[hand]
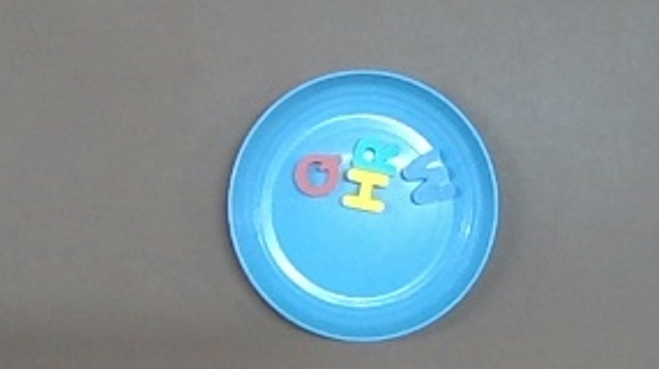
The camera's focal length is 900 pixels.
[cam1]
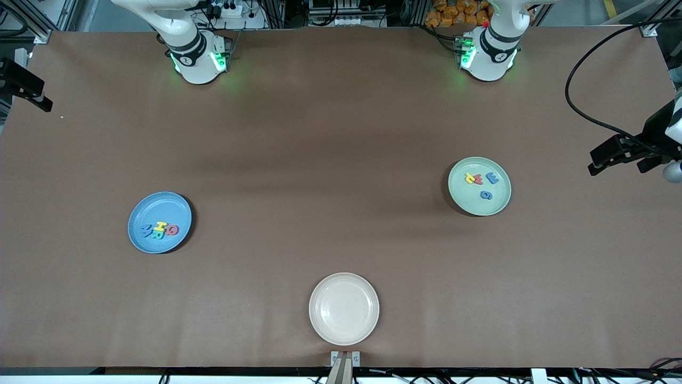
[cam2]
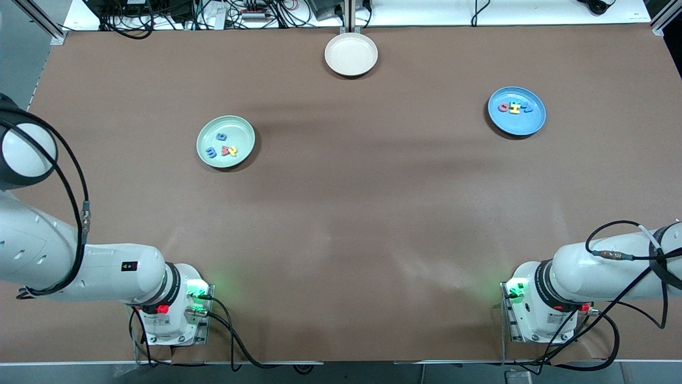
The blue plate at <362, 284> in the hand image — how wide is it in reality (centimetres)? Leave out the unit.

20.0

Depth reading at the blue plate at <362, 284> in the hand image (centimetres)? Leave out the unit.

67.6

